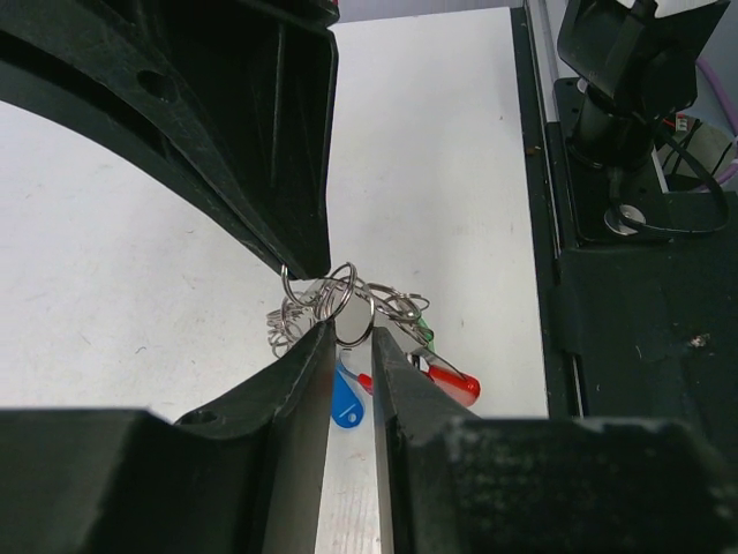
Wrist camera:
Question: What's the distance from my viewpoint to the spot at (53, 266)?
Answer: 44.2 cm.

Question: Please identify which of the spot at (529, 473) and the keys seen at (346, 398) is nearest the camera.
Answer: The spot at (529, 473).

Question: What's the spatial distance between the keys seen at (346, 398) and the spot at (336, 263)?
Answer: 12.2 cm.

Question: Looking at this photo, what's the depth of the spot at (336, 263)?
Answer: 38.9 cm.

